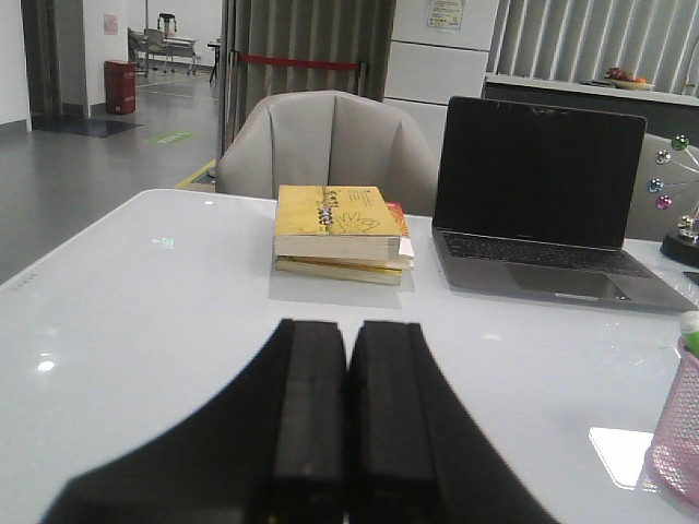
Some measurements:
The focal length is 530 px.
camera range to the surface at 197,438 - 7.2 centimetres
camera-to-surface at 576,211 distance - 83.8 centimetres
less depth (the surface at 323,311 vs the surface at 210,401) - the surface at 210,401
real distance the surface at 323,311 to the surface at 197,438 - 50.1 centimetres
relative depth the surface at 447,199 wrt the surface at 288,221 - 18.0 centimetres
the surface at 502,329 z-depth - 57.1 centimetres
